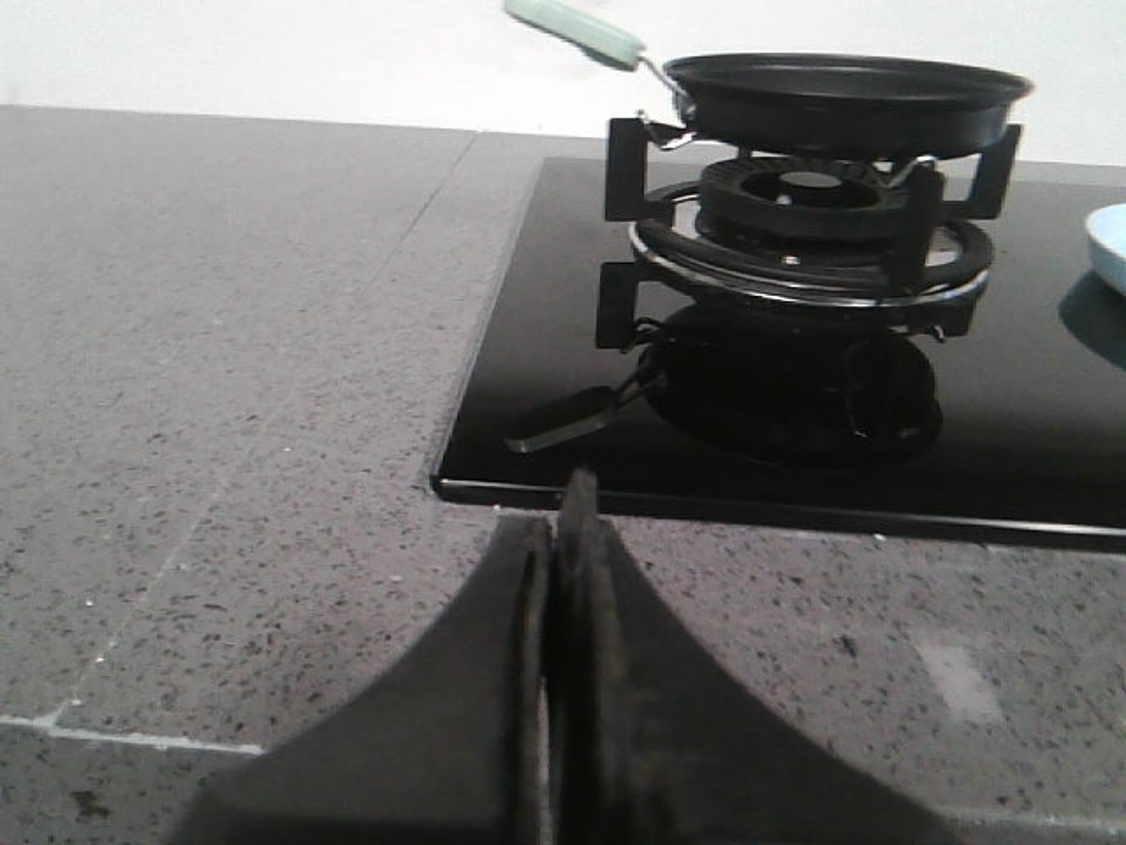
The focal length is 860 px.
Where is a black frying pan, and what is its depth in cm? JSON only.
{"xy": [803, 104], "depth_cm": 34.3}
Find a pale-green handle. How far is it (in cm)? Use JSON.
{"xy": [627, 44], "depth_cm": 36.4}
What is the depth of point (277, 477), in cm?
25.4
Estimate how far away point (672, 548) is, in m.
0.232
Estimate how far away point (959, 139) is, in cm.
35.0
